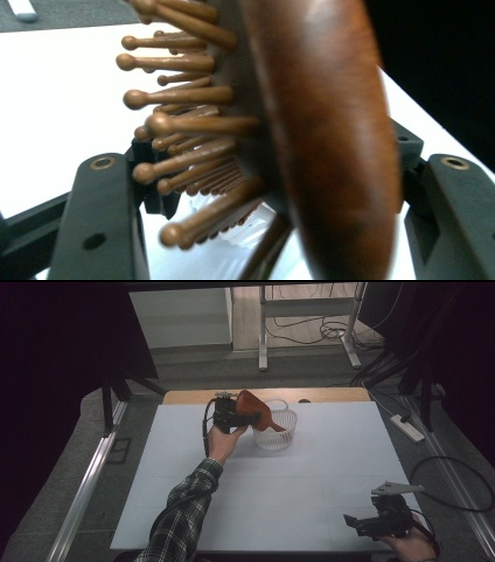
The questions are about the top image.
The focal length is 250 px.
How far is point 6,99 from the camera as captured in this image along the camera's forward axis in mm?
194

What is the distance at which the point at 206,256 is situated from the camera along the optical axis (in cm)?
18.4

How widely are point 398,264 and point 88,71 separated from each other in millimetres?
362

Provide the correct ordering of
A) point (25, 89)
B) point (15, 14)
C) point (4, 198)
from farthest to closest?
point (15, 14), point (25, 89), point (4, 198)

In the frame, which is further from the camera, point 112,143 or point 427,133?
point 427,133

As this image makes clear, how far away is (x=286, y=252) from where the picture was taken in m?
0.21

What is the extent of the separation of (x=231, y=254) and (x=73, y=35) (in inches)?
11.15

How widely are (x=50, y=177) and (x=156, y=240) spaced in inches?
3.38

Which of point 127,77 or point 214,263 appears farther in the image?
point 127,77

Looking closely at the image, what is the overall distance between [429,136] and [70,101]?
18.73 inches

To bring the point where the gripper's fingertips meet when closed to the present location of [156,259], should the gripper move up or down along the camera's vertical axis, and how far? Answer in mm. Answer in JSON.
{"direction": "down", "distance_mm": 86}

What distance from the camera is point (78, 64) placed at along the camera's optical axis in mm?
258

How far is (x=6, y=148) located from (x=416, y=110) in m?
0.53

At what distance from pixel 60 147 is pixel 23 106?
0.05 meters

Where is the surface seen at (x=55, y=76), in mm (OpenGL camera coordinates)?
(-184, 61, -241)

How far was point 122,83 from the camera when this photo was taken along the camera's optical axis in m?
0.24

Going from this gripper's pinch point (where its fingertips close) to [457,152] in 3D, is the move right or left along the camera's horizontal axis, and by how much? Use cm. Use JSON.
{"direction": "right", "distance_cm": 32.9}

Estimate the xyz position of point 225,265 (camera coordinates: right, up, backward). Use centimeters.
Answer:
(-1.6, -9.2, -18.6)

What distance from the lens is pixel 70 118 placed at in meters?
0.20

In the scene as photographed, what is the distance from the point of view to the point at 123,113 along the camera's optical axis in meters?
0.23

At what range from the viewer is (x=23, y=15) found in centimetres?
105.7

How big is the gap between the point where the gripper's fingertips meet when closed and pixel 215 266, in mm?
125

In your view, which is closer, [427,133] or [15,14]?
[427,133]

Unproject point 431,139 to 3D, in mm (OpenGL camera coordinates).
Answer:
(287, 1, -393)

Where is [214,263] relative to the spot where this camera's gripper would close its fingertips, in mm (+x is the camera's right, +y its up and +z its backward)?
(-29, -94, -76)

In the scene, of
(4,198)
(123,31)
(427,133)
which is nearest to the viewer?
(4,198)

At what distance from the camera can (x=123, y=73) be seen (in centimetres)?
24.9
